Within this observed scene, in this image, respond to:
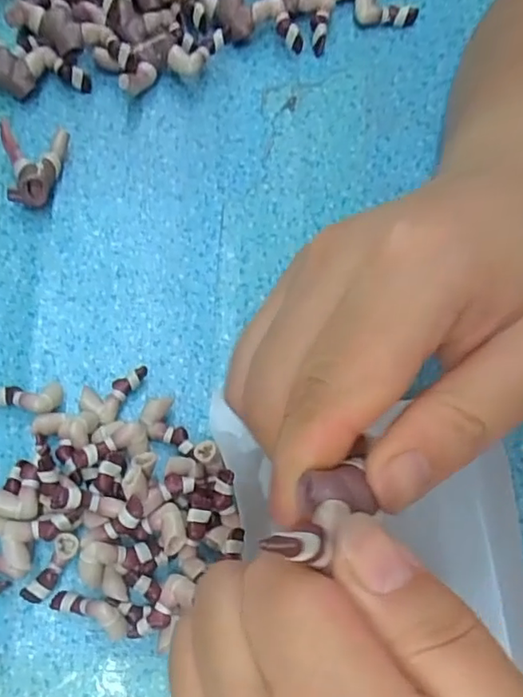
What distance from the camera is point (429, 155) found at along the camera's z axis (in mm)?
299

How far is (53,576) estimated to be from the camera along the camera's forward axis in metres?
0.178

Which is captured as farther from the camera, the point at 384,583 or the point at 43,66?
the point at 43,66

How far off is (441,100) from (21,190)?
7.65 inches

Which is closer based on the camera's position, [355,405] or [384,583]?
[384,583]

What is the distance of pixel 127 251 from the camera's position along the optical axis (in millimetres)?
253

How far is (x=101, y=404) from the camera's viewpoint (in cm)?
21.2

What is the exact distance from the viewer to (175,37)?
297 millimetres

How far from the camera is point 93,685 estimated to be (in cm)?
16.9

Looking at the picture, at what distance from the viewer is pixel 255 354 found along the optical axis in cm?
16.2

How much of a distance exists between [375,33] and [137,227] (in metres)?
0.153

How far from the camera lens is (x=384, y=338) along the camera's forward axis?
135 mm

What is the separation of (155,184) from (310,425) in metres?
0.170

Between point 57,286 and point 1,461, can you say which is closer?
point 1,461

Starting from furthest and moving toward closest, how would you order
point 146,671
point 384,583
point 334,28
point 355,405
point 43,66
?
1. point 334,28
2. point 43,66
3. point 146,671
4. point 355,405
5. point 384,583

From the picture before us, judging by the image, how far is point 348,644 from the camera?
9.9cm

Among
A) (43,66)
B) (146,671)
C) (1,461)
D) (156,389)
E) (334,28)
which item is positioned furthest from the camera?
(334,28)

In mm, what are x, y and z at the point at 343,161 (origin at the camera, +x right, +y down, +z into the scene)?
(32, -76, 291)

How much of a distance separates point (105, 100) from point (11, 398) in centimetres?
15.1

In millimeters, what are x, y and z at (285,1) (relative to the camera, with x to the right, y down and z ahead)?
(6, -150, 316)

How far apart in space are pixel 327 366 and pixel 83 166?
18.2 cm

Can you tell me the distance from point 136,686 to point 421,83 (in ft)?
0.961

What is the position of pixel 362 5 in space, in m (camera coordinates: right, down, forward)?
(0.041, -0.149, 0.326)
